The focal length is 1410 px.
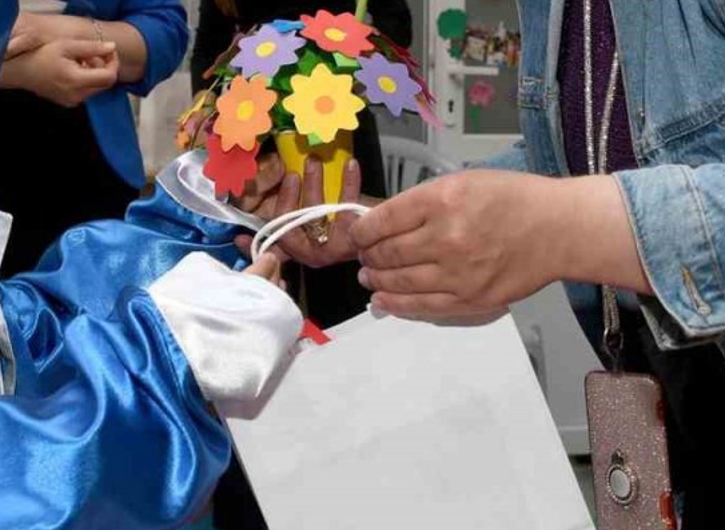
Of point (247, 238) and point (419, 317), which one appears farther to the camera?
point (247, 238)

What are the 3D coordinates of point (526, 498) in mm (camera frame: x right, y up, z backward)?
(129, -181, -1126)

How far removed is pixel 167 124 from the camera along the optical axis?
416 cm

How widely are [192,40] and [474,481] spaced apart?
11.4ft

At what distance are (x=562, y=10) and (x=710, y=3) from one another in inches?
9.0

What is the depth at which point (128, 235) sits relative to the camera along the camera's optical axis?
1.41 metres

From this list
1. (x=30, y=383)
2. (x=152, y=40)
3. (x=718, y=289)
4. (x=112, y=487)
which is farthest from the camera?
(x=152, y=40)

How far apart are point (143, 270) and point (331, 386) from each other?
0.36 metres

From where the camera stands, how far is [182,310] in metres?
1.10

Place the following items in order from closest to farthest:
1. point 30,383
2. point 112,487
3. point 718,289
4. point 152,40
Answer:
1. point 718,289
2. point 112,487
3. point 30,383
4. point 152,40

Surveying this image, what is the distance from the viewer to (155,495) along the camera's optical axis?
108 cm

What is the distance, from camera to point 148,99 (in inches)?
167

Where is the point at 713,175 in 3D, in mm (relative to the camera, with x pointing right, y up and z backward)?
(222, 57, -890)

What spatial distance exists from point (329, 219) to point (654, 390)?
0.30m

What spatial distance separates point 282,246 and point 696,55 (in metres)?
0.40

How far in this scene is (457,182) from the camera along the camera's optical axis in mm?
936

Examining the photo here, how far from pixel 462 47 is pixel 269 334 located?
3.29m

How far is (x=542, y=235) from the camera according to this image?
92 centimetres

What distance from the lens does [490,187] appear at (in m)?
0.92

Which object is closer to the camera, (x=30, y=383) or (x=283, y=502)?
(x=283, y=502)

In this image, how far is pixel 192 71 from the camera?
11.9ft

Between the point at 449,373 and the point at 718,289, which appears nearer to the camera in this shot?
the point at 718,289

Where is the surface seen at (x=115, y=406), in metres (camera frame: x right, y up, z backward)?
(-0.18, -0.10, -1.07)
